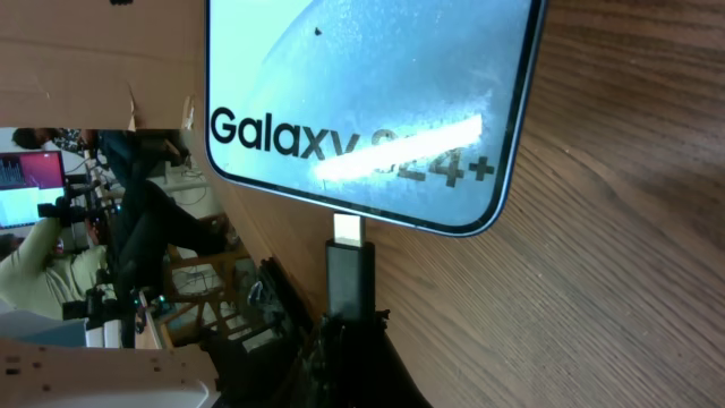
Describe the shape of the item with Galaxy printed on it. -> It is a flat rectangle with rounded corners.
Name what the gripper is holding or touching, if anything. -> A black cable connector
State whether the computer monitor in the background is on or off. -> The monitor is on.
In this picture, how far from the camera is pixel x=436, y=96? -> 2.7 in
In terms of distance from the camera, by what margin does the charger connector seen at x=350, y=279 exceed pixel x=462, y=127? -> 0.8 in
